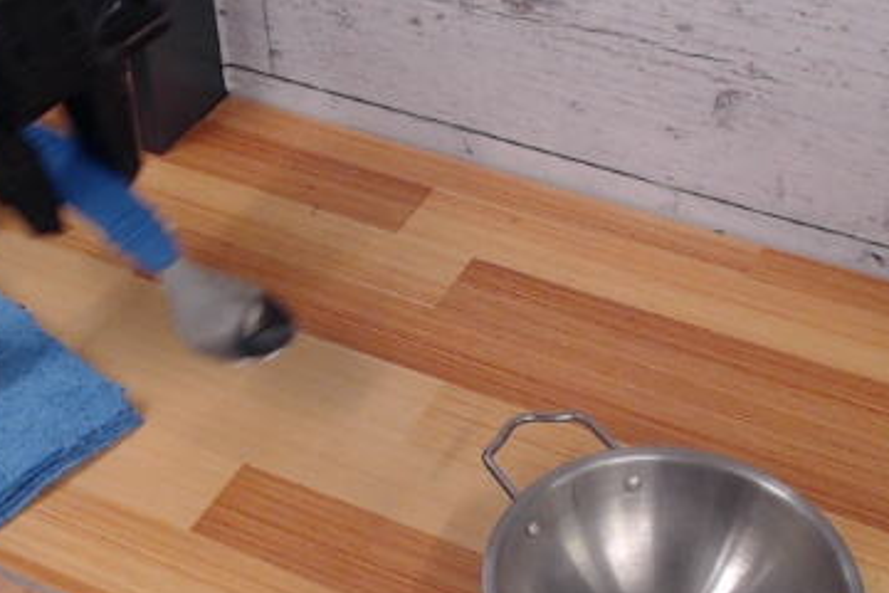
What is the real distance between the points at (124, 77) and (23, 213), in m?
0.052
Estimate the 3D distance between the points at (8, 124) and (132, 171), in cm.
5.1
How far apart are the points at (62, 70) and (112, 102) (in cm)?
4.5
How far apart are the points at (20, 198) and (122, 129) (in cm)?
3.9
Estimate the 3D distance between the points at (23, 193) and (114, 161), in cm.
3.8
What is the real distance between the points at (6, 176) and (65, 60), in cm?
5.0
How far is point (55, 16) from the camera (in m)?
0.407
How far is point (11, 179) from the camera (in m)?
0.452
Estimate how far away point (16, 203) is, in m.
0.459
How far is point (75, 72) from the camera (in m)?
0.421
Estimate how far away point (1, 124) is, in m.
0.443
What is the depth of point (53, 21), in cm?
40.7
